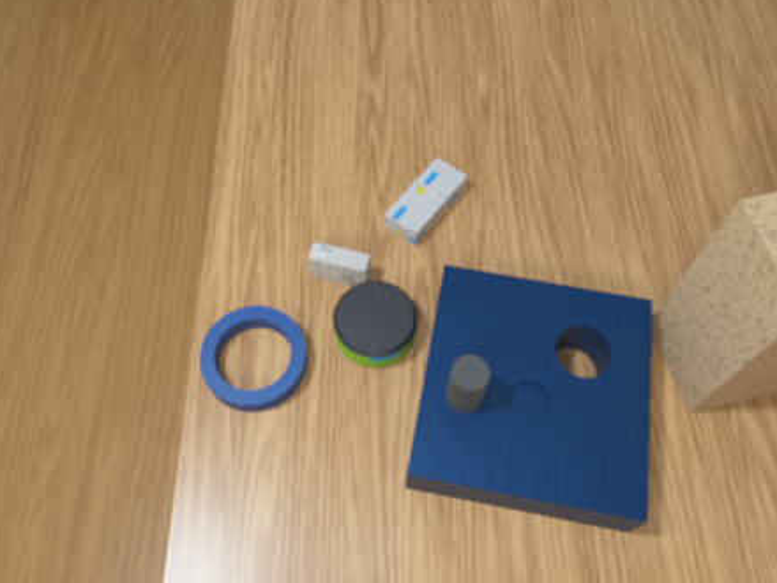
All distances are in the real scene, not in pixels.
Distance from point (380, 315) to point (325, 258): 8.3 cm
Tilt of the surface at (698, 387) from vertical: 0 deg
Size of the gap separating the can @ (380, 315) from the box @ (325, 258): 0.6 cm
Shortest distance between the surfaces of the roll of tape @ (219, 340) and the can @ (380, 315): 3.1 cm
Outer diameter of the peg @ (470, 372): 3.2 cm
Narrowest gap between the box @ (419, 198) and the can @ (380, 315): 6.7 cm
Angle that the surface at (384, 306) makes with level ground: 0 deg
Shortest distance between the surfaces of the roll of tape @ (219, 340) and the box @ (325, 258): 5.9 cm
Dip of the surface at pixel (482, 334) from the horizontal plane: 0 deg
